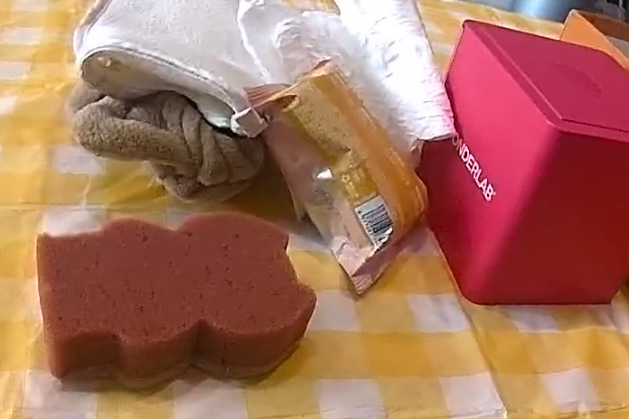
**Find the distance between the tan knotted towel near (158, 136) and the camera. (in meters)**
0.330 m.

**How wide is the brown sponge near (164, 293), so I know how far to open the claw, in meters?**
0.068 m.

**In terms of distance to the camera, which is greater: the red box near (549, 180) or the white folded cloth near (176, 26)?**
The white folded cloth.

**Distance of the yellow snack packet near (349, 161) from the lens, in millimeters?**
340 mm.

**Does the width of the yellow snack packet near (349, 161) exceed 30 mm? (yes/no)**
Yes.

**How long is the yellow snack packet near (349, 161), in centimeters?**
10.3 cm.

